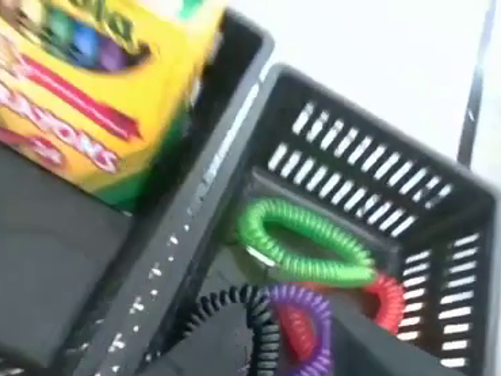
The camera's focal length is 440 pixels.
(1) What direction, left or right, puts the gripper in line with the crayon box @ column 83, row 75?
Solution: left
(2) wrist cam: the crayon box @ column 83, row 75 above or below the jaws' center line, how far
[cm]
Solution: up 5.8
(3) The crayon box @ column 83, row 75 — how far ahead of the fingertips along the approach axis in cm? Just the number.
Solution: 3.3
